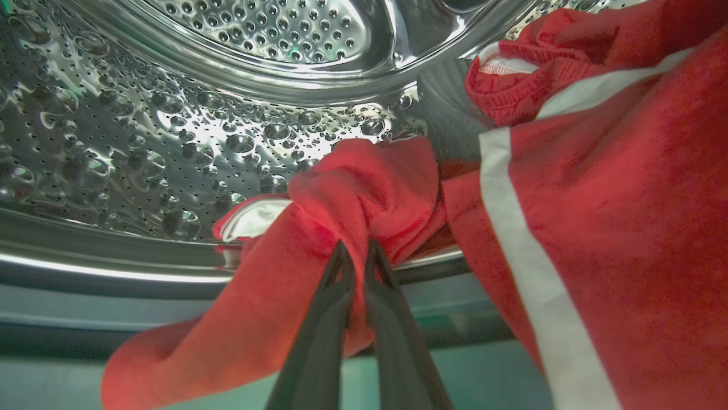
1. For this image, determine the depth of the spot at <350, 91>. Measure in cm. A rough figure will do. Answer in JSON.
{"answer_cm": 31}
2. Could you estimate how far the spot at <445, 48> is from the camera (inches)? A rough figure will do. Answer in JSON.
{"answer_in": 11}
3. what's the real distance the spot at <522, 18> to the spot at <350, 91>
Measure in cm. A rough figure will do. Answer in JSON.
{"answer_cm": 18}
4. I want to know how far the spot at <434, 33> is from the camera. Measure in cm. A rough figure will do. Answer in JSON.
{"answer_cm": 28}
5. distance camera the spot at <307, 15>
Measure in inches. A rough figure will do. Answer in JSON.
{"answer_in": 11}
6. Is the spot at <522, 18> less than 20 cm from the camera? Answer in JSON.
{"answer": false}
